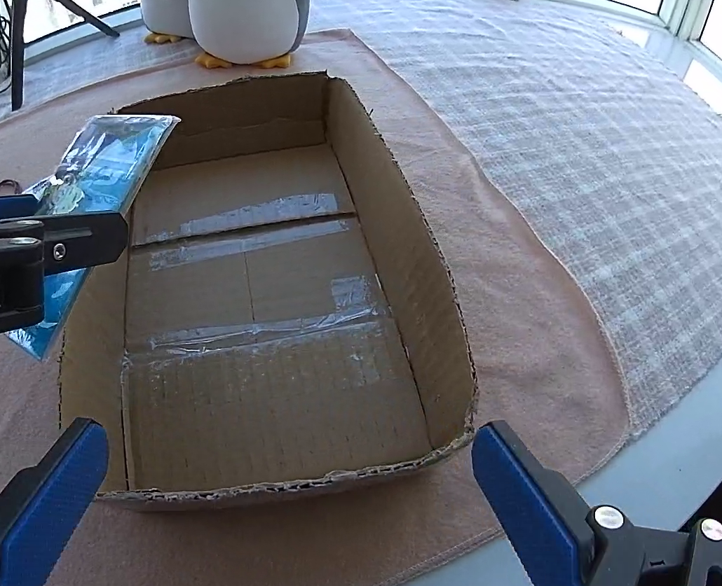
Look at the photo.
Please give distance of the spot at pixel 515,333 from the spot at pixel 178,443. Measure in millimeters. Answer in a sentence. -> The distance from the spot at pixel 515,333 to the spot at pixel 178,443 is 203 mm.
Please give distance of the spot at pixel 121,150 from the spot at pixel 326,55. Measure in millimeters. Answer in a sentence. -> The distance from the spot at pixel 121,150 to the spot at pixel 326,55 is 355 mm.
Please give distance of the spot at pixel 514,193 from the spot at pixel 355,468. Measure in millimeters. Answer in a sentence. -> The distance from the spot at pixel 514,193 to the spot at pixel 355,468 is 247 mm.
Of the two, the spot at pixel 178,443 and the spot at pixel 326,55, which one is farther back? Answer in a sentence. -> Between the spot at pixel 178,443 and the spot at pixel 326,55, the object deeper in the scene is the spot at pixel 326,55.
